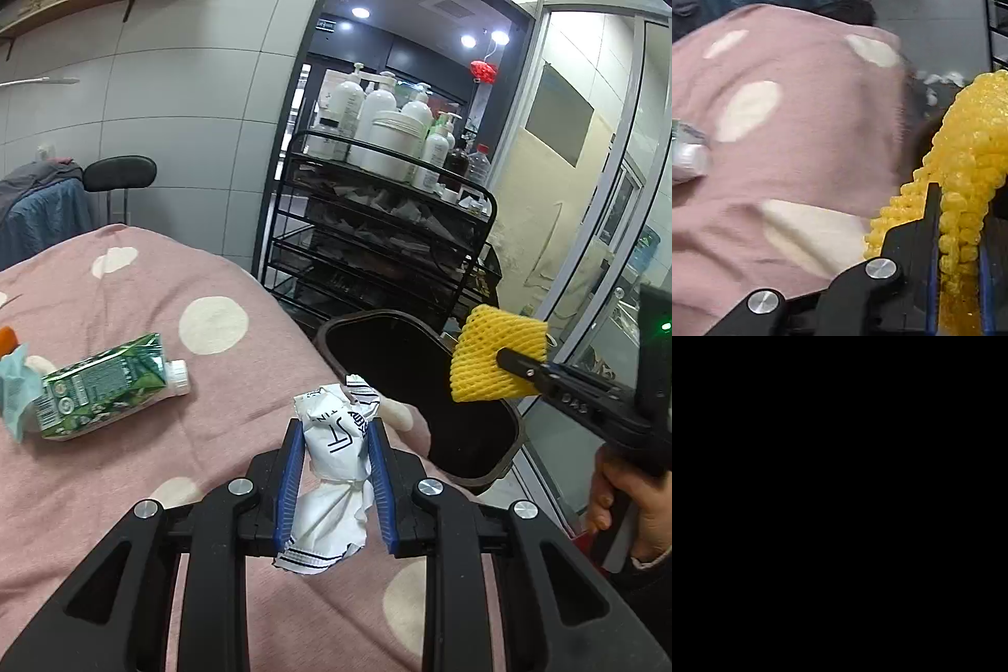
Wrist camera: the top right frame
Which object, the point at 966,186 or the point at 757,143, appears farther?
the point at 757,143

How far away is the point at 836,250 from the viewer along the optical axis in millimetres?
212

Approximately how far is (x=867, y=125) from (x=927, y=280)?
0.263m

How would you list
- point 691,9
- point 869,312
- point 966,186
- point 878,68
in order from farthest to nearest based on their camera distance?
point 691,9, point 878,68, point 966,186, point 869,312

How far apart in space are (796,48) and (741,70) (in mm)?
64

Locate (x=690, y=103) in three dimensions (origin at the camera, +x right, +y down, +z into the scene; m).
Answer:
(-0.170, -0.062, 0.400)

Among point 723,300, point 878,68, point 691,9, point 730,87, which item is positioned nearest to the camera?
point 723,300

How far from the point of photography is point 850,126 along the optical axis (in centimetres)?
31.9

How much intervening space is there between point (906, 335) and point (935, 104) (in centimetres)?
138.2

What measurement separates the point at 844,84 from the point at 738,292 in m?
0.223

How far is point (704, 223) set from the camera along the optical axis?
22.4cm

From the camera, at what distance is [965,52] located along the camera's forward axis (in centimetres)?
134.2

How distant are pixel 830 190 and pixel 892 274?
0.189 metres

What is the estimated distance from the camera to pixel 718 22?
53.2 cm

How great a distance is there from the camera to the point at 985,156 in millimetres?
90

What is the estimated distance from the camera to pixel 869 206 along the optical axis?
27.9 centimetres

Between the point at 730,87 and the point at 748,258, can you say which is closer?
the point at 748,258

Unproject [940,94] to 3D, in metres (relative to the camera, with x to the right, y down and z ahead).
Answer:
(0.383, -0.280, 1.407)

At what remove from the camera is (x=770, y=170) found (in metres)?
0.269

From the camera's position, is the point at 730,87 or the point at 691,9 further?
the point at 691,9

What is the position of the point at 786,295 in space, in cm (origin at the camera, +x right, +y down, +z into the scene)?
(-3.2, 6.7, 19.5)

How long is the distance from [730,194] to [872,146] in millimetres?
129

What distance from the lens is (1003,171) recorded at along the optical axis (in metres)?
0.088
